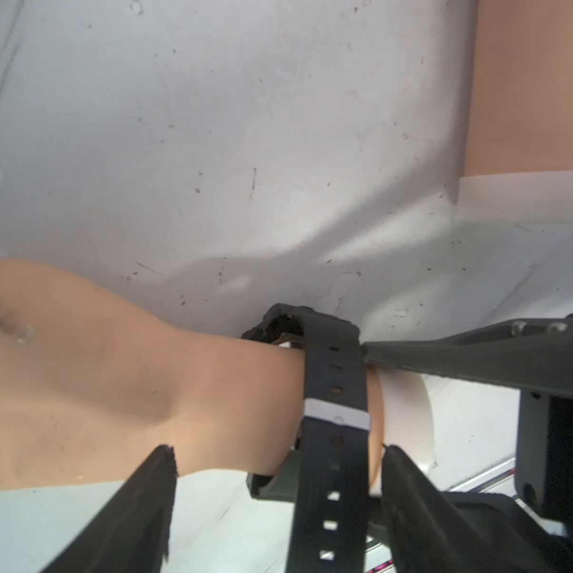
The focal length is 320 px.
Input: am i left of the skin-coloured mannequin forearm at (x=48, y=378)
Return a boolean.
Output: false
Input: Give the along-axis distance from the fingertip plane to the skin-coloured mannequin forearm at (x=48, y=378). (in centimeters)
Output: 1.7
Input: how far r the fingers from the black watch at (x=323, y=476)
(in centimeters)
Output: 1.2
